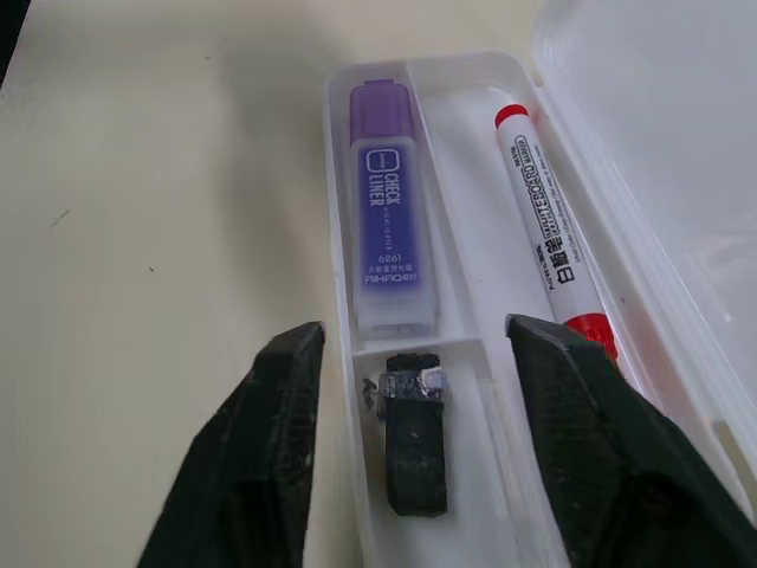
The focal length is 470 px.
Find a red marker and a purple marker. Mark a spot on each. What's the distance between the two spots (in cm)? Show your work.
Red marker: at (550, 246), depth ≈ 14.7 cm
Purple marker: at (388, 234), depth ≈ 14.8 cm
Gap across the image ≈ 5.1 cm
Depth gap = 14.8 - 14.7 = 0.1 cm
Straight-line distance = √(gap across the image² + depth gap²) = √(5.1² + 0.1²) = 5.1 cm
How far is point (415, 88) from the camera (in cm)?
20.1
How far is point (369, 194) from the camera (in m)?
0.158
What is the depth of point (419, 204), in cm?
15.7
